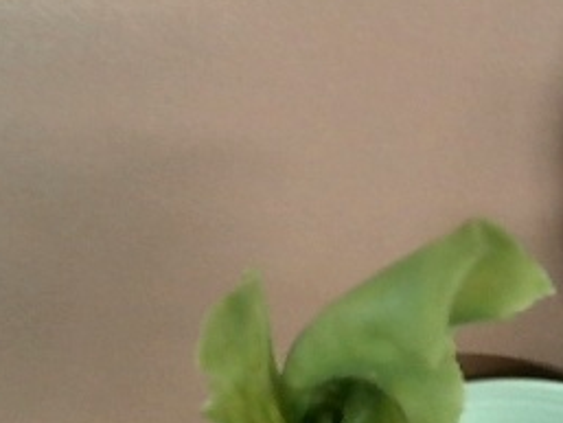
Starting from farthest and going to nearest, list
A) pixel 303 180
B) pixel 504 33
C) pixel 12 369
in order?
1. pixel 12 369
2. pixel 303 180
3. pixel 504 33

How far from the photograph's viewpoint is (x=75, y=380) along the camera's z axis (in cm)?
31.6

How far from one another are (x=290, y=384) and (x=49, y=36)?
189 millimetres

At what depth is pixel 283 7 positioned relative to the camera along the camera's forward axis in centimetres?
27.5

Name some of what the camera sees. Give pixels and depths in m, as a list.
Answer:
- lettuce (366,386): 0.132 m

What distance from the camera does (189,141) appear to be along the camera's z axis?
0.290 meters

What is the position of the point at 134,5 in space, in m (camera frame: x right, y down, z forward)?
(-0.047, -0.067, 0.282)

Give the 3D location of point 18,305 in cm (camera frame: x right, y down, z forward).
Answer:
(-9.2, 3.3, 31.2)

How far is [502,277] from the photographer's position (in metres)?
0.135

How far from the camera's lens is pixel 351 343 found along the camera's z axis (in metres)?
0.131

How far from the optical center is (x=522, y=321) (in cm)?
28.6

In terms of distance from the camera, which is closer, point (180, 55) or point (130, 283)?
point (180, 55)

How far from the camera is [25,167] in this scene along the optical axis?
0.985 feet

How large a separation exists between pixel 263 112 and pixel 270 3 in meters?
0.035

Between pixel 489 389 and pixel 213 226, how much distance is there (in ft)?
0.353

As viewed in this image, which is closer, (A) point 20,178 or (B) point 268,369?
(B) point 268,369

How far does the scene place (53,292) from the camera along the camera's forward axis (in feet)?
1.014

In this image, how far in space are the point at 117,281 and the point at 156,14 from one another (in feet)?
0.305
